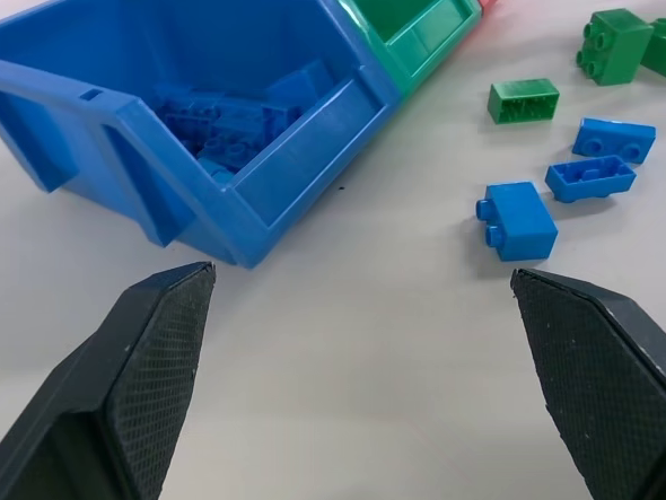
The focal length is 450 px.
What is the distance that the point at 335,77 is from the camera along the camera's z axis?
0.224m

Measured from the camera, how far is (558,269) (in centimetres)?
17.9

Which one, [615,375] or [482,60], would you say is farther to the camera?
[482,60]

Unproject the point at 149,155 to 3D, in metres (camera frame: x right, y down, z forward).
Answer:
(-0.062, -0.032, 0.150)

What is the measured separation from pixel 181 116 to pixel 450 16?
0.588 ft

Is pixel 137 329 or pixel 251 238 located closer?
pixel 137 329

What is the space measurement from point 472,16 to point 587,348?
0.279 m

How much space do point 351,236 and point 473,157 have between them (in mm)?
86

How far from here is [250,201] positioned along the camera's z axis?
166mm

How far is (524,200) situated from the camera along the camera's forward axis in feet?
0.619

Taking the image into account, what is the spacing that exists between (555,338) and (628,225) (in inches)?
5.45

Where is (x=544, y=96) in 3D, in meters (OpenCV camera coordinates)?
(0.117, -0.085, 0.247)

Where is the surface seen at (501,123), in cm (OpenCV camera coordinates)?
(9.7, -7.3, 25.5)

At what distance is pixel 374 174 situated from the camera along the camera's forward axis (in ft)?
0.764

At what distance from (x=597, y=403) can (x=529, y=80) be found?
234 millimetres

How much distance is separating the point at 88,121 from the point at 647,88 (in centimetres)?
30.2

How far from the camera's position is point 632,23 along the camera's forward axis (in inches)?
10.27

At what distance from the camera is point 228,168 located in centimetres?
23.1

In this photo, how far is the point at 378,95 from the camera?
8.54 inches

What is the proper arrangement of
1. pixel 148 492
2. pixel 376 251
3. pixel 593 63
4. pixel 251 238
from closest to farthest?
pixel 148 492 < pixel 251 238 < pixel 376 251 < pixel 593 63

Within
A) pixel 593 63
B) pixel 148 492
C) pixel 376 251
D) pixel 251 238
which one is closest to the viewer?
pixel 148 492

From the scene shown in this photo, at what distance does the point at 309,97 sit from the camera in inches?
8.71
